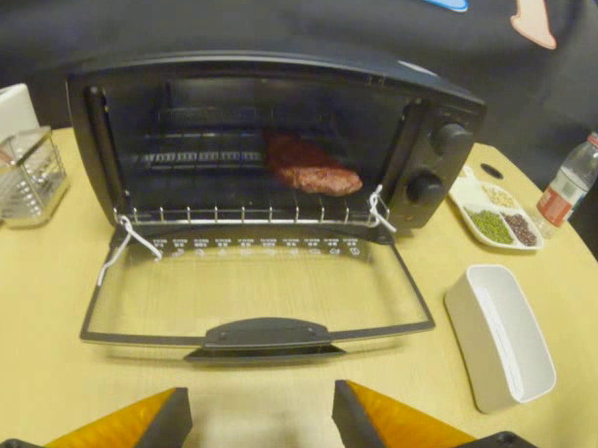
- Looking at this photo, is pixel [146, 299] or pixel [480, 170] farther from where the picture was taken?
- pixel [480, 170]
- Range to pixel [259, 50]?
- roughly 7.8 inches
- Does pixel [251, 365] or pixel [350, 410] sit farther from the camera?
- pixel [251, 365]
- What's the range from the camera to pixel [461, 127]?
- roughly 9.7 inches
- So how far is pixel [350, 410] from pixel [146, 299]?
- roughly 8.0 inches
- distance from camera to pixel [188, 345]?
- roughly 6.9 inches
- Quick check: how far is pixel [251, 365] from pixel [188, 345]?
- roughly 2.4 inches
